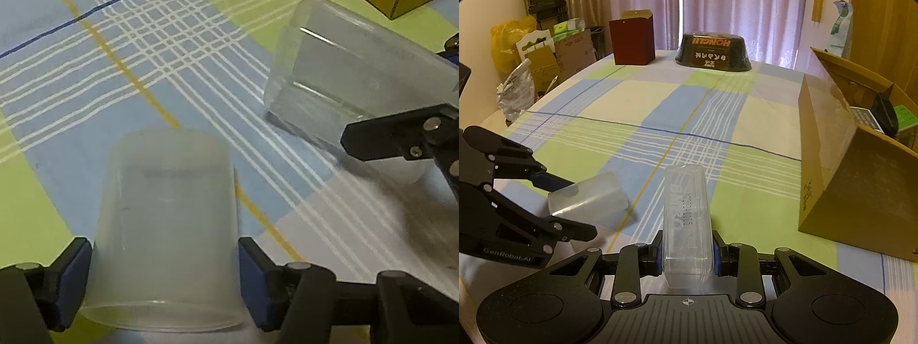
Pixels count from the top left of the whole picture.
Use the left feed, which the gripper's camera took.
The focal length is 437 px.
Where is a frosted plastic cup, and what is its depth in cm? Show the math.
Position in the image: (167, 230)
Edge pixels: (96, 230), (239, 230)
Size in pixels = 239 - 96 = 143 px
True size ≈ 4.8 cm
Depth = focal length · true size / size in pixels = 437 · 4.8 / 143 = 14.7 cm
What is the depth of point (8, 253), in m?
0.174
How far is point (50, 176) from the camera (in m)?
0.197
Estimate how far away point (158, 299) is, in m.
0.121
